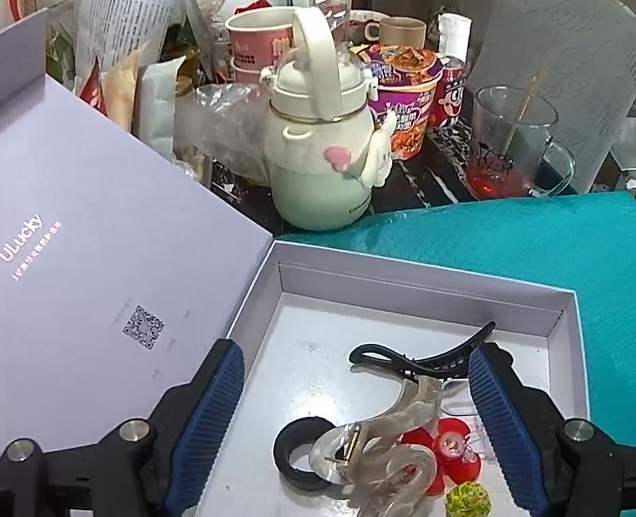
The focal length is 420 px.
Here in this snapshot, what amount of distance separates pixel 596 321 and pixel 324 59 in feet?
0.986

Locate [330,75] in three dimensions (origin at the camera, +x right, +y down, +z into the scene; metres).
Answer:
(0.007, -0.129, 0.276)

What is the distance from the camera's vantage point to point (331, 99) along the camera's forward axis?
291 millimetres

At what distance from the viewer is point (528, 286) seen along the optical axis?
0.848 feet

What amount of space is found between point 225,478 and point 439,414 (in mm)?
139

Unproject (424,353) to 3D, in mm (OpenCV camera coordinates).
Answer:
(75, 69, 288)

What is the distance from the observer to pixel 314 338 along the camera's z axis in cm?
30.3

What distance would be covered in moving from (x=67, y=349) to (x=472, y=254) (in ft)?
1.019

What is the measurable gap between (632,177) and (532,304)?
4.822ft

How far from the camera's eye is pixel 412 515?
0.211 metres

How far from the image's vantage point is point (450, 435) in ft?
0.719

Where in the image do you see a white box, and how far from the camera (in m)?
[575, 362], 0.224 m

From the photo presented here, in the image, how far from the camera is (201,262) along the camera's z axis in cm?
25.3

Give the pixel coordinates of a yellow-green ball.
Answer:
[468,502]

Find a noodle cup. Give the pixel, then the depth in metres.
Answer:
[408,103], 0.410 metres

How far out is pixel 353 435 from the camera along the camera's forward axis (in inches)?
8.25

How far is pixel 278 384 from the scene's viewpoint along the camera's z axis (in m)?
0.279

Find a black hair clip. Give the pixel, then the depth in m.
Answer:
(427, 366), 0.263 m

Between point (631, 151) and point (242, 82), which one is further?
point (631, 151)

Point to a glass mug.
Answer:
[511, 148]

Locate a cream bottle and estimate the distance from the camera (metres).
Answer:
(316, 158), 0.323 metres

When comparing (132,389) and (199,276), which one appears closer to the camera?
(132,389)

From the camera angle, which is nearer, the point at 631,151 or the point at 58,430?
the point at 58,430
